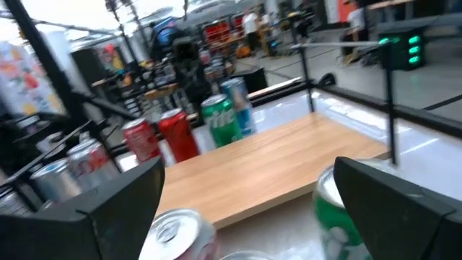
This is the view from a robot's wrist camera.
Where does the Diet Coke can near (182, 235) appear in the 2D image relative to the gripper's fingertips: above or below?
Below

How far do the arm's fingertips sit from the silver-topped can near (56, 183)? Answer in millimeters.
Around 390 millimetres

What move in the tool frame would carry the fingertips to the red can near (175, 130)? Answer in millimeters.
123 millimetres left / 121 millimetres down / 368 millimetres forward

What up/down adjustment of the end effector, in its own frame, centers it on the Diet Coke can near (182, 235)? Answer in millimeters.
71 millimetres down

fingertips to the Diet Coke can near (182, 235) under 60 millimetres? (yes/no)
No

